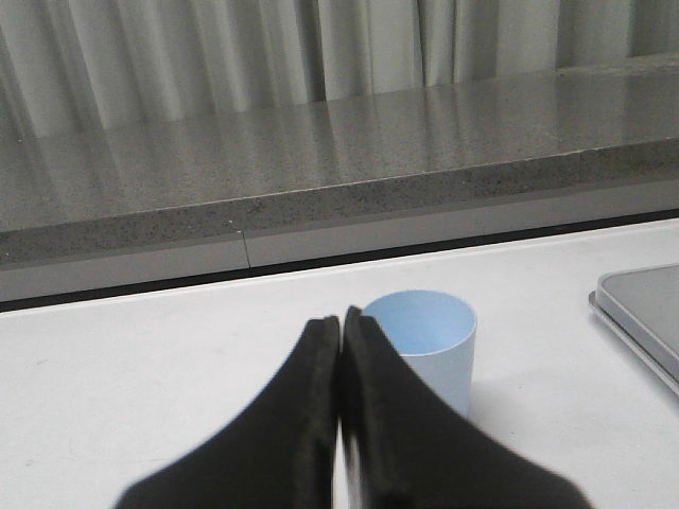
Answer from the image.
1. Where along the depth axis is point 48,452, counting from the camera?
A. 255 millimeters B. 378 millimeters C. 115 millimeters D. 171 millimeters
B. 378 millimeters
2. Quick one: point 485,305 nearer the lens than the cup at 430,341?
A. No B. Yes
A. No
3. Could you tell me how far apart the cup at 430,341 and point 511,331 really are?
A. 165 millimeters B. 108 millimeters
B. 108 millimeters
